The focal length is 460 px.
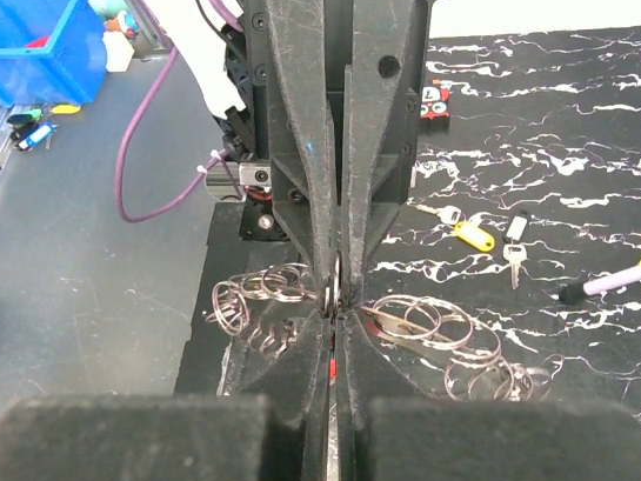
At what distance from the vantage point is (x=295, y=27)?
6.20 inches

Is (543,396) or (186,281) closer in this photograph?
(543,396)

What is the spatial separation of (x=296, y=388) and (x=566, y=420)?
56mm

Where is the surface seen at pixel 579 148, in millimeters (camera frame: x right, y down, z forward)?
(320, -113, 557)

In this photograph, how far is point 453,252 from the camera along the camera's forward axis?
52.7 centimetres

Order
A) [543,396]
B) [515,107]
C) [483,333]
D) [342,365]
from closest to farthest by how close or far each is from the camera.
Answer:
[342,365] → [543,396] → [483,333] → [515,107]

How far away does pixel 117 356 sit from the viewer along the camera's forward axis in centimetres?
54.9

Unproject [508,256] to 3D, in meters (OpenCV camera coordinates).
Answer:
(0.212, 0.019, 0.510)

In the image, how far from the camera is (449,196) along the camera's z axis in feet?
1.840

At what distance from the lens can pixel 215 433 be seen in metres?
0.032

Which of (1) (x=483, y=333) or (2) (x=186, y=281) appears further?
(2) (x=186, y=281)

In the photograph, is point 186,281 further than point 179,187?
No

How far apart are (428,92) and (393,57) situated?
1.632 feet

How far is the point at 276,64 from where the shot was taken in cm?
15.9

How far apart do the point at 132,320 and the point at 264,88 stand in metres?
0.455

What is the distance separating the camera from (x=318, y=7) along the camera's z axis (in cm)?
15.7

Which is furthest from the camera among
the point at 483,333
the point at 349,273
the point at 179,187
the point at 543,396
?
the point at 179,187

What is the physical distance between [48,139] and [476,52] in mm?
674

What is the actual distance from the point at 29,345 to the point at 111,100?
40.5 centimetres

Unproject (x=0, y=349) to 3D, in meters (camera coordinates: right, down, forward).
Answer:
(-0.402, 0.138, 0.586)

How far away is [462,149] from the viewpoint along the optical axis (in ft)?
1.934

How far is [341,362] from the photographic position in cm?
9.6

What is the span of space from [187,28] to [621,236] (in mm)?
497
